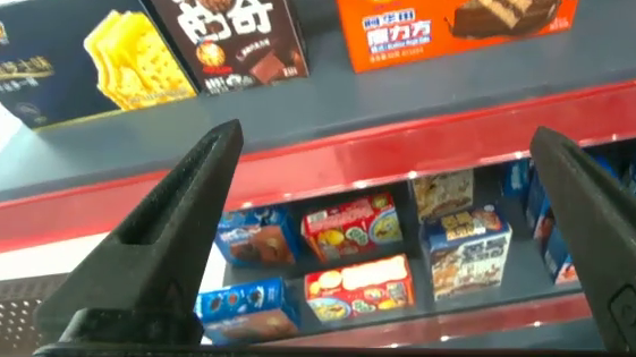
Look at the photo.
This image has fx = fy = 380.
End to end, the orange cake box at pixel <365, 288> spans about 15 centimetres.
Measured point to point, the orange cake box at pixel <365, 288> and the glossy red shelf lip at pixel <381, 154> are 33 centimetres apart.
The orange cake box at pixel <365, 288> lies at roughly 53 centimetres from the camera.
